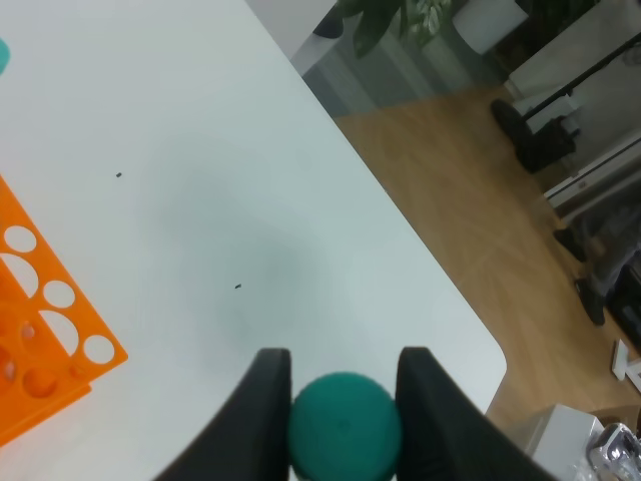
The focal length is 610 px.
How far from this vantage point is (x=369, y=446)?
4.12 inches

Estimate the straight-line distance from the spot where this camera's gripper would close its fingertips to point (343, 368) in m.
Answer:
0.403

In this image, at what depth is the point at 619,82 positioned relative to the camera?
4.147 meters

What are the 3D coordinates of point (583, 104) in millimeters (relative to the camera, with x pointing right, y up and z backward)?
(1811, 984, -4314)

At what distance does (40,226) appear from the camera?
39.3cm

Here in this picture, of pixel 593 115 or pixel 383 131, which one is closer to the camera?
pixel 383 131

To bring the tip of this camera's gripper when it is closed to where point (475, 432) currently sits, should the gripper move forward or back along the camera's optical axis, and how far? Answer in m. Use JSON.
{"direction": "back", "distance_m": 0.035}

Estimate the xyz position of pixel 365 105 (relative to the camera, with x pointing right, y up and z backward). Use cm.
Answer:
(17.9, 63.5, -278.2)

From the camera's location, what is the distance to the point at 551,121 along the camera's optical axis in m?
4.225

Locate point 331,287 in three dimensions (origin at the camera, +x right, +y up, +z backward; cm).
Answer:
(0.5, -4.0, -57.2)

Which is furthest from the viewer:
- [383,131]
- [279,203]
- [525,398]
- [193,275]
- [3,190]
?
[383,131]

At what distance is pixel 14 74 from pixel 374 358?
0.371 m

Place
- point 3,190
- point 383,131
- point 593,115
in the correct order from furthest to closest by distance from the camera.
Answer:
1. point 593,115
2. point 383,131
3. point 3,190

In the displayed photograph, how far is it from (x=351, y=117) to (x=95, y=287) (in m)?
2.306

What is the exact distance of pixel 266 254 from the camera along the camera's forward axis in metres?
0.532

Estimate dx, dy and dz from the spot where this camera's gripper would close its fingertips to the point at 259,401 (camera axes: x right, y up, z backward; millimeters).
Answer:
(-14, 5, 26)

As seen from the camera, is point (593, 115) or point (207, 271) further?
point (593, 115)

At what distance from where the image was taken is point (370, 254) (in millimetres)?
651

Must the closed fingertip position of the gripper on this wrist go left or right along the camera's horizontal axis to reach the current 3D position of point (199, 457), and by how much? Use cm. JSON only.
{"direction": "left", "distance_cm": 2.0}

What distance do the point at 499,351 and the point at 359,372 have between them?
270mm

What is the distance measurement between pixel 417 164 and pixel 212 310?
8.084ft

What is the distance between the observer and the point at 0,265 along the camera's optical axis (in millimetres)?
351

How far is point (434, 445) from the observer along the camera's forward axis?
8.9cm

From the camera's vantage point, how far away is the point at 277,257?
542mm

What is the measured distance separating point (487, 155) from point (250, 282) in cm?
330.2

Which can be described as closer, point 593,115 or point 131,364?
point 131,364

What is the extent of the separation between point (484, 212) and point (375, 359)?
263.4cm
